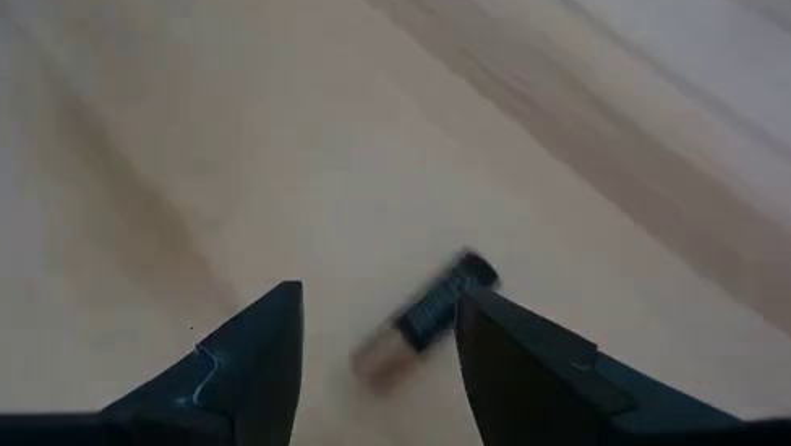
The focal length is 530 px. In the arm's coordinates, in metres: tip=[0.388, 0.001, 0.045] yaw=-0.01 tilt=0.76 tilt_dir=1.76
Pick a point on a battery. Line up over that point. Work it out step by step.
Battery: pixel (420, 326)
Going straight down, the gripper lands at: (395, 338)
Offset right in the picture ≈ 0.008 m
Offset up in the picture ≈ 0.003 m
Picture right, in the arm's axes = (cos(yaw), sin(yaw)) = (cos(-0.01), sin(-0.01)) = (1.000, -0.010)
Picture up, in the arm's axes = (-sin(yaw), cos(yaw)) = (0.010, 1.000)
Move = offset right × picture right + offset up × picture up = 0.008 × (1.000, -0.010) + 0.003 × (0.010, 1.000) = (0.008, 0.003) m
Goal = tip + move = (0.388, 0.001) + (0.008, 0.003) = (0.396, 0.004) m
Distance to move = √(0.008² + 0.003²) = 0.009 m
Lined up before moving (within 0.02 m)? 0.009 < 0.02, so yes
